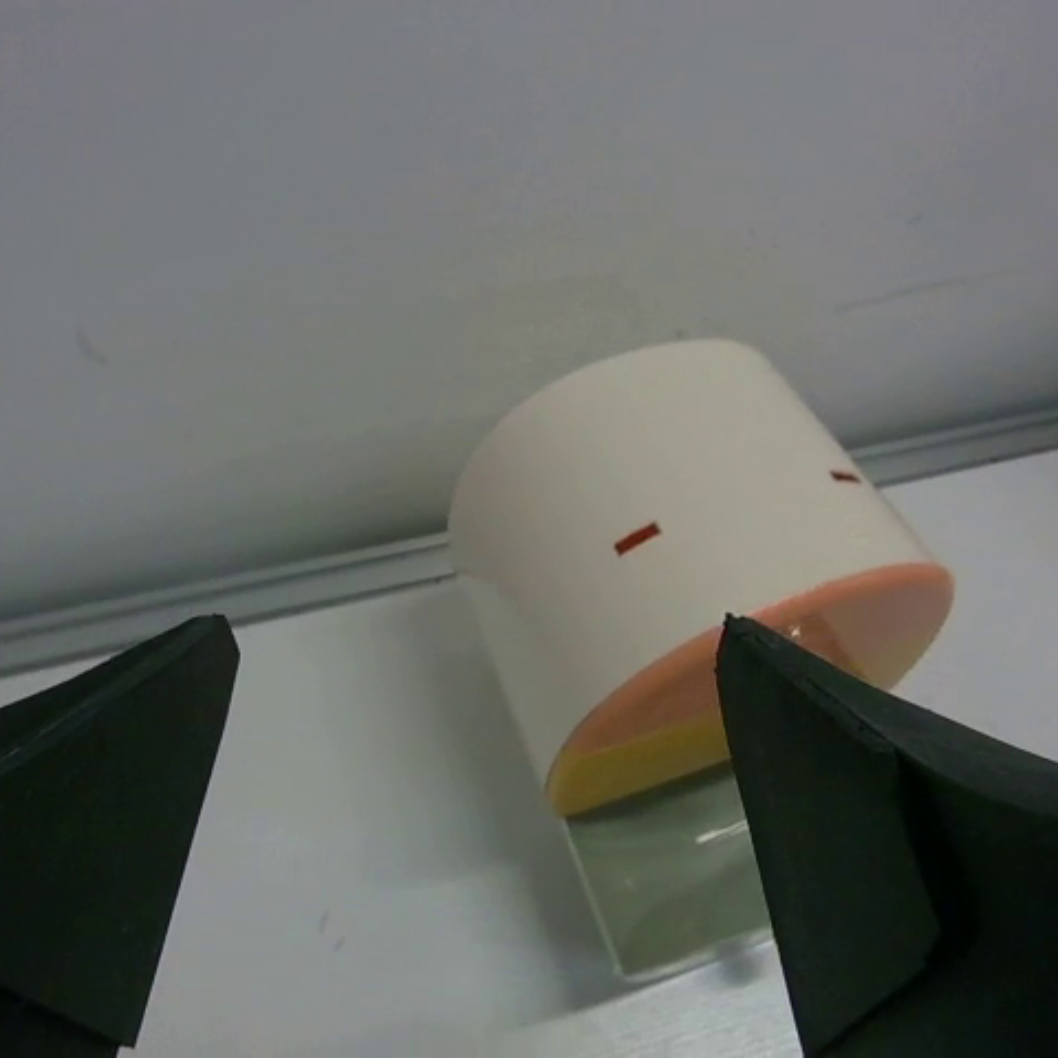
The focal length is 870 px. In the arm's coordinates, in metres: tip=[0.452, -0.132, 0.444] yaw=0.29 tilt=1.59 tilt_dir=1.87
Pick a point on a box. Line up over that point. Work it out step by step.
Box: at (675, 519)
Where the gripper would land: below the picture
Offset right in the picture ≈ 0.092 m
Offset up in the picture ≈ 0.179 m
Picture right, in the arm's axes = (cos(yaw), sin(yaw)) = (cos(0.29), sin(0.29)) = (0.958, 0.286)
Picture up, in the arm's axes = (-sin(yaw), cos(yaw)) = (-0.286, 0.958)
Move = offset right · picture right + offset up · picture up = 0.092 · (0.958, 0.286) + 0.179 · (-0.286, 0.958) = (0.037, 0.198) m
New position = tip + move = (0.452, -0.132) + (0.037, 0.198) = (0.489, 0.066) m
Length of the move = √(0.037² + 0.198²) = 0.201 m
Lined up before the move (within 0.02 m)? 0.201 ≥ 0.02, so no
